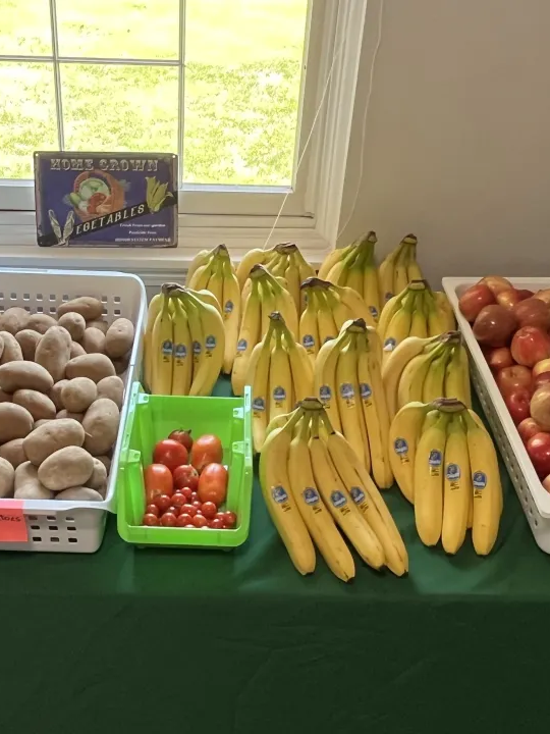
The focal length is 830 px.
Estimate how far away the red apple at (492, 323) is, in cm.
141.1
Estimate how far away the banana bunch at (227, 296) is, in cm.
157.2
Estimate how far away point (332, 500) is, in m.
1.176
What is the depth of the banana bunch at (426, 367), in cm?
133.5
